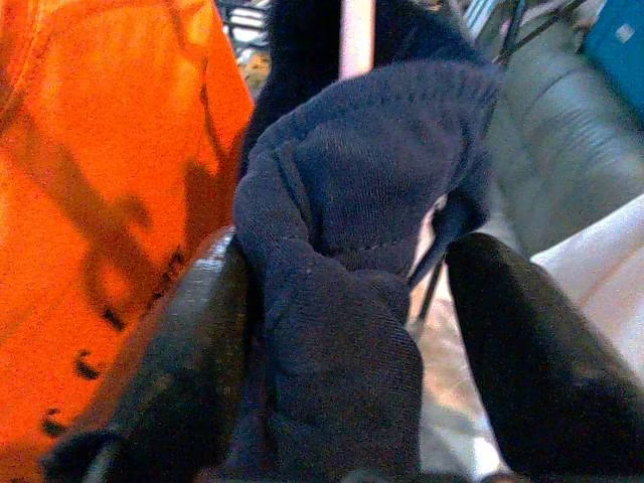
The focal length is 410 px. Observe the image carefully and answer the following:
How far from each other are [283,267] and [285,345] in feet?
0.048

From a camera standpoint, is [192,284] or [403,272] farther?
[403,272]

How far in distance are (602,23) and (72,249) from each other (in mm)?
1175

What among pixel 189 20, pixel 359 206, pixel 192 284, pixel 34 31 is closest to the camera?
pixel 192 284

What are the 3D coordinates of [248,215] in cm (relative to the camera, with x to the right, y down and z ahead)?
(-1.5, -0.4, 8.5)

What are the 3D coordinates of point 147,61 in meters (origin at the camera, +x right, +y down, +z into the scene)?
(-0.099, -0.099, 0.229)

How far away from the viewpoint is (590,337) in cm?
6.2

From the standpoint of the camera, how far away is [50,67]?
0.569 feet

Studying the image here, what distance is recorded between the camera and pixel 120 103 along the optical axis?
0.214m

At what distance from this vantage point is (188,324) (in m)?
0.061

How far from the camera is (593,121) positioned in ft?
2.796

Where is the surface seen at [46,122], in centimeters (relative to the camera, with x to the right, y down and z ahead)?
(-11.9, -5.0, 17.6)

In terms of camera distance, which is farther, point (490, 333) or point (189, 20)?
point (189, 20)

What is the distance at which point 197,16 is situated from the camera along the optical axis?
261 millimetres

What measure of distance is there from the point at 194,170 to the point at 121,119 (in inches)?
3.02

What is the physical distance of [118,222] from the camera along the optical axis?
0.230 m

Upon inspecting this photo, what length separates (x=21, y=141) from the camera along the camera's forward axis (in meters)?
0.168

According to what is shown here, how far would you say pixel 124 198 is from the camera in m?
0.230

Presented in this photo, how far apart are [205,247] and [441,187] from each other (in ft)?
0.191

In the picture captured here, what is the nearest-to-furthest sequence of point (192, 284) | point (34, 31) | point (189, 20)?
1. point (192, 284)
2. point (34, 31)
3. point (189, 20)

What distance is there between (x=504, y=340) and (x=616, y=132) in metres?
0.946

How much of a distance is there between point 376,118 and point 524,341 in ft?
0.184

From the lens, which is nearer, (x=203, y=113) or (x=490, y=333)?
(x=490, y=333)
